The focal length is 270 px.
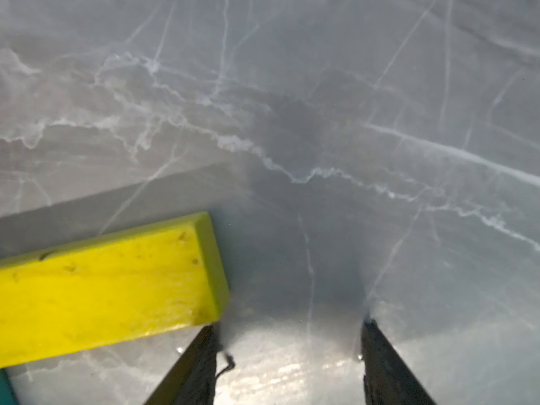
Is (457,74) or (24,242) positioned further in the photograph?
(24,242)

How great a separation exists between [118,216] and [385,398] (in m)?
0.097

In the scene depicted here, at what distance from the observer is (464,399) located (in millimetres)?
99

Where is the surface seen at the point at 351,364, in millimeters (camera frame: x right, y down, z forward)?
(30, 55, 100)

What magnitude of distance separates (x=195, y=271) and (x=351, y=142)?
0.199 feet

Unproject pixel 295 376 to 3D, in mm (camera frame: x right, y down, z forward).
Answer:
(10, 59, 103)

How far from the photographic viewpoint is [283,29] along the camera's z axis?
0.269 feet

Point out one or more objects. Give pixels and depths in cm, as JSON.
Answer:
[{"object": "yellow block", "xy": [69, 293], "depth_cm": 8.8}]

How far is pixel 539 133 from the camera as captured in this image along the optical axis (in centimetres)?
8.0

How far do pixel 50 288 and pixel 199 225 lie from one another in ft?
0.157

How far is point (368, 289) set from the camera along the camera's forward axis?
0.310 ft

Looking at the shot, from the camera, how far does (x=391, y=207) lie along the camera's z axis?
0.089m

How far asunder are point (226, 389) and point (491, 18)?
14.7 cm

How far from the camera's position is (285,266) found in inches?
3.78

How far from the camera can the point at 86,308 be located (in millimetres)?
88

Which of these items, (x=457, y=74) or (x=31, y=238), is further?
(x=31, y=238)

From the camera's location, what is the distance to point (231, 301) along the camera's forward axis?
0.100 meters
